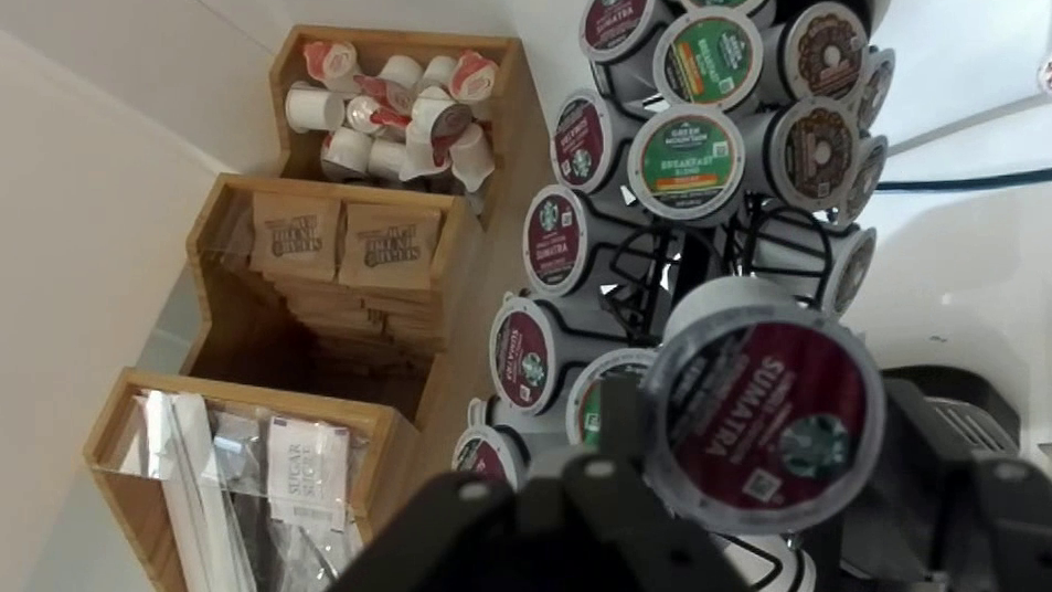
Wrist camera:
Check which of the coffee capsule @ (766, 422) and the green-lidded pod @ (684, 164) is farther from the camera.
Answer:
The green-lidded pod.
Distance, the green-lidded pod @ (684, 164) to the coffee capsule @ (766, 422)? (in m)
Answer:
0.212 meters.
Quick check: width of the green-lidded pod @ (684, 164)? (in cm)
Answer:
5.0 centimeters.
